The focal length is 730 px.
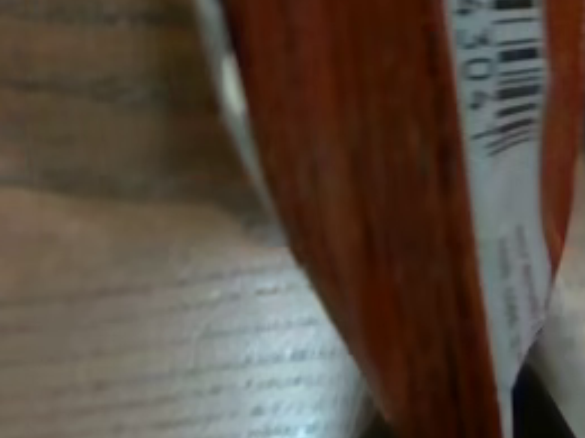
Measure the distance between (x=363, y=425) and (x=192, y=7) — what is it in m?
0.077

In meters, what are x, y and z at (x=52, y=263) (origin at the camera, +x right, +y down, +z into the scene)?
(-0.036, 0.007, 0.128)

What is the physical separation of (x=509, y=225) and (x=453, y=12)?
2.4 centimetres

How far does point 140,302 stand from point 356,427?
4.3 centimetres

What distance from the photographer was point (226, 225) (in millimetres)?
124

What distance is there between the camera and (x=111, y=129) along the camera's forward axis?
12.0cm

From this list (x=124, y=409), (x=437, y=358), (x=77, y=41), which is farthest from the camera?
(x=124, y=409)

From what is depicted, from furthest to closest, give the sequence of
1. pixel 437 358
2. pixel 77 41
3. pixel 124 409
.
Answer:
pixel 124 409, pixel 77 41, pixel 437 358

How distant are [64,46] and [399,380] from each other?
0.073 meters

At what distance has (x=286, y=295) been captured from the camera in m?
0.127

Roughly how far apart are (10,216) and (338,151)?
67 millimetres

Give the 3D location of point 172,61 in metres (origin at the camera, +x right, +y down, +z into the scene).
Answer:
(-0.018, -0.024, 0.116)

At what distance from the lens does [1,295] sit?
0.130 metres

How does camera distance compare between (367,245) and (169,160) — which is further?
(169,160)

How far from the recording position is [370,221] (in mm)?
77

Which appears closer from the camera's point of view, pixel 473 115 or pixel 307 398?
pixel 473 115

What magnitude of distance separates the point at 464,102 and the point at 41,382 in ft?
0.299

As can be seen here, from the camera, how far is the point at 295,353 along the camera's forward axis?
5.15 inches

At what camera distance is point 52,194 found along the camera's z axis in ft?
0.406

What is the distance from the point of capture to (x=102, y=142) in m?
0.120

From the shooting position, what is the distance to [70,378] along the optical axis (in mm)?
135

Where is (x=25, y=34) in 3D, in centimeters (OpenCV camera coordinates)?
(-3.8, -2.7, 11.6)

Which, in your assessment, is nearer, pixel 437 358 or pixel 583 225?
pixel 437 358
